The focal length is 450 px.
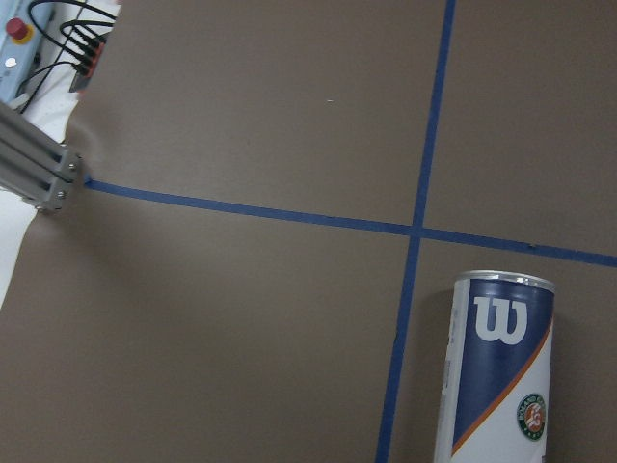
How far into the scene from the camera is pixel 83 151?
0.489m

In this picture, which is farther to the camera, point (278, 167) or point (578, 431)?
point (278, 167)

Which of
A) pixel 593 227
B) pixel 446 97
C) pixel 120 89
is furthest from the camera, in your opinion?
pixel 120 89

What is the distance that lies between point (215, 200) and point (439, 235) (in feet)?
0.723

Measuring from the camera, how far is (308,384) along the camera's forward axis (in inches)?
15.36

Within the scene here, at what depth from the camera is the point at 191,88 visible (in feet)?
1.618

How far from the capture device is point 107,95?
50.6 cm

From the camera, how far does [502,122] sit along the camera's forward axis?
0.432 meters

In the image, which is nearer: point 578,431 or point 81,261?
point 578,431

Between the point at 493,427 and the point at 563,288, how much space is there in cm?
14.7

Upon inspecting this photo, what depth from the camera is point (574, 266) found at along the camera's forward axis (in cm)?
38.6

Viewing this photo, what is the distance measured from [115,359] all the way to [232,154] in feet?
0.750

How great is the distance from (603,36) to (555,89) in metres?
0.079

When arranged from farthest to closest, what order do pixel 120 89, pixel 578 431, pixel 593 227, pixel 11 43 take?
1. pixel 11 43
2. pixel 120 89
3. pixel 593 227
4. pixel 578 431

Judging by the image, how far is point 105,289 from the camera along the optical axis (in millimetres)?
440

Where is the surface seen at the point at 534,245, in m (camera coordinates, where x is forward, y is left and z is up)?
(0.396, -0.200, -0.011)

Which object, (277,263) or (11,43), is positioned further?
(11,43)

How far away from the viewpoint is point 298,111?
0.466m

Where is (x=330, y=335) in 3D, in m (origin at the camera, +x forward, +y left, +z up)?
(0.399, -0.019, -0.091)

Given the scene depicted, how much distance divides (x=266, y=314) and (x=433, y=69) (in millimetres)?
298

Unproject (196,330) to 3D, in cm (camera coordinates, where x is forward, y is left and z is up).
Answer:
(41.7, 10.5, -9.0)

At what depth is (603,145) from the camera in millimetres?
413

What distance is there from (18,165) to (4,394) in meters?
0.220
